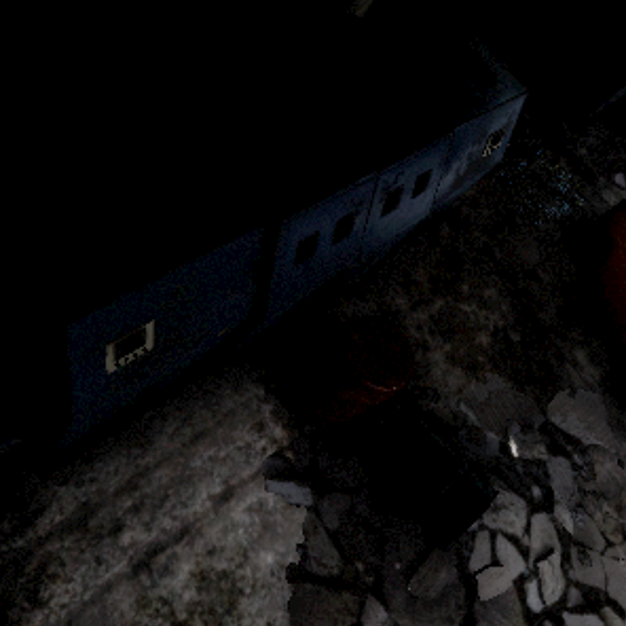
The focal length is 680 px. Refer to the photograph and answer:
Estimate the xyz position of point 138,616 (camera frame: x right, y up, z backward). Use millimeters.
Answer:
(-1186, -1972, -4846)

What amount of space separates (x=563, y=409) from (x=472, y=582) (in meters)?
2.31

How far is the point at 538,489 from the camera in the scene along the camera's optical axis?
261 inches

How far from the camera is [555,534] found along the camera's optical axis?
652 cm

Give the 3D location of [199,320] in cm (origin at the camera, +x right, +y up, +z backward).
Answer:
(-76, -1, -451)

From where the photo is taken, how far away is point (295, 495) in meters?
5.69

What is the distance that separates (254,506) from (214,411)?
787 mm

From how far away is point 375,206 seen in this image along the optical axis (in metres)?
5.28

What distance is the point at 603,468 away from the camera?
7.37m

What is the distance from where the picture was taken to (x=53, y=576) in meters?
4.69

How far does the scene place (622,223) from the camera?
7992 millimetres

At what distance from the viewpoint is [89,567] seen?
15.8 feet

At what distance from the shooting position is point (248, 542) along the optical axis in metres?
5.38

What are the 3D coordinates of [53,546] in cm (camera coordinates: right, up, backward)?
(-175, -151, -476)
